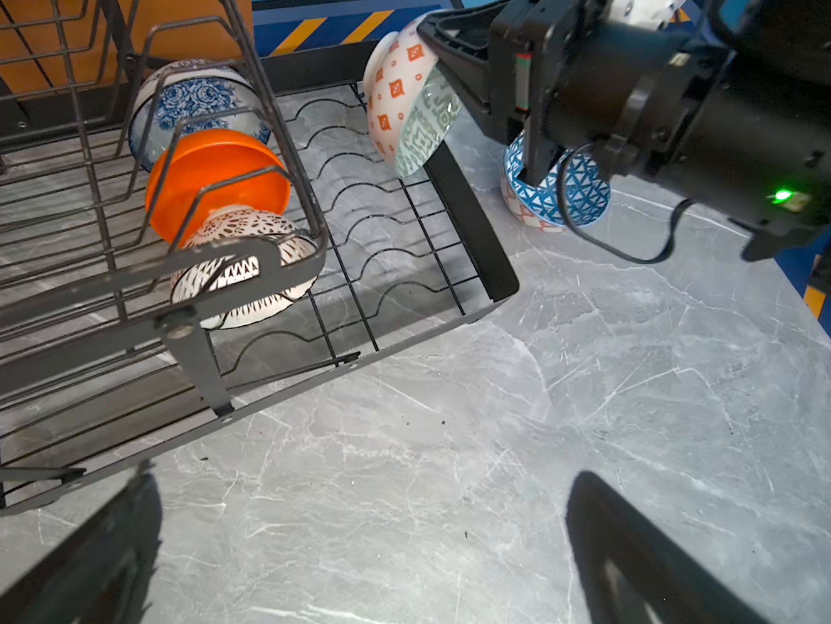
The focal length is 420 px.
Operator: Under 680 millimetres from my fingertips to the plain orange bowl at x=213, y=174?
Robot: Yes.
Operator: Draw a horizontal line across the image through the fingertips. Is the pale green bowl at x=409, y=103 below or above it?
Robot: Above.
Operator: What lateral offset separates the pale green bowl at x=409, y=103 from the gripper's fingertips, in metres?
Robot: Right by 0.030 metres.
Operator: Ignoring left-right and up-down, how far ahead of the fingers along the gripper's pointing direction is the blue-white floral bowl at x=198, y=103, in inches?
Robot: 11.4 inches.
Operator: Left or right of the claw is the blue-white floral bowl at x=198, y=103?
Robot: Left.
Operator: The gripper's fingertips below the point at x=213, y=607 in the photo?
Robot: No.
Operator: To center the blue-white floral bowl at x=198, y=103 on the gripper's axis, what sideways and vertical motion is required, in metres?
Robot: Left by 0.128 metres / up by 0.040 metres.
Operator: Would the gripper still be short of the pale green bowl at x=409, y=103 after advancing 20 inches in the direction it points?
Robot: No.
